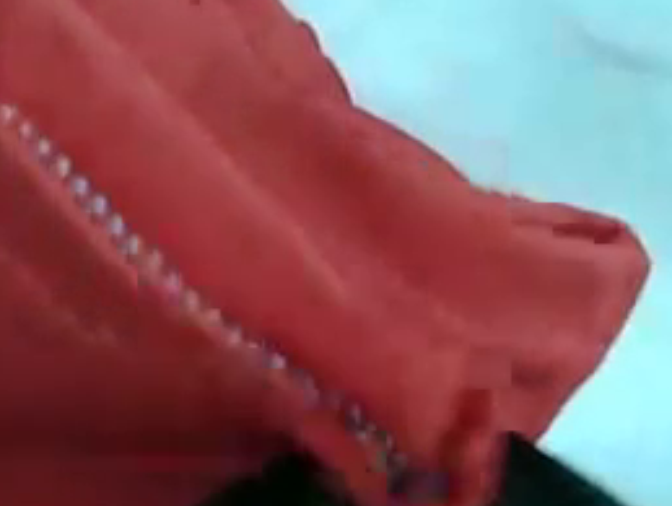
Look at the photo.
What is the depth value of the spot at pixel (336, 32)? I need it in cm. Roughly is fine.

16 cm from the camera.

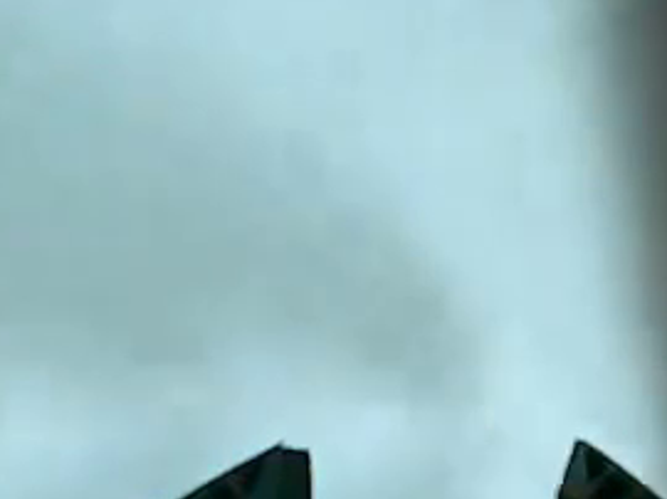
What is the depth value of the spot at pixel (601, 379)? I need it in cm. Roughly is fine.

15 cm from the camera.

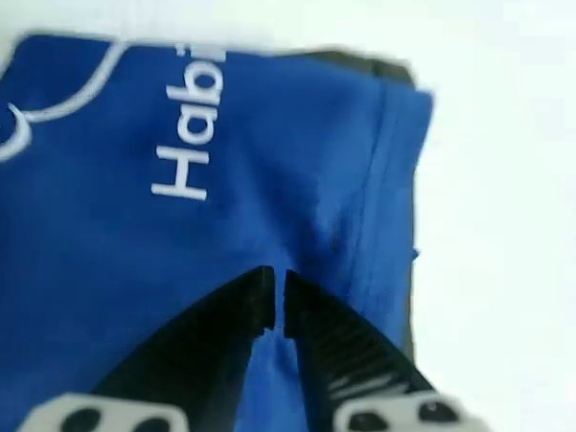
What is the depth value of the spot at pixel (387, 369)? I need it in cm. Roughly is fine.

9 cm from the camera.

